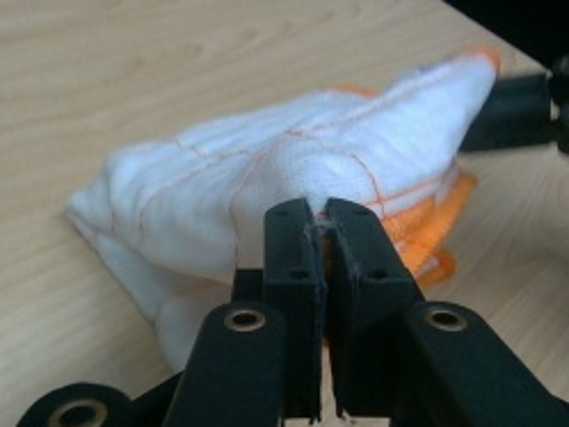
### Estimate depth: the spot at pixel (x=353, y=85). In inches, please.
Estimated at 13.0 inches.

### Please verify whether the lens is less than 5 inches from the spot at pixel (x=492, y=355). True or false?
true

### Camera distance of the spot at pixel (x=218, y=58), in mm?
Roughly 310 millimeters.

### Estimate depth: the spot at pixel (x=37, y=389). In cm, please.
Close to 15.7 centimeters.

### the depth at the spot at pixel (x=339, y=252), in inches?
3.4 inches.

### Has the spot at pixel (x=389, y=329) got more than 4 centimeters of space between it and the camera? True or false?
true

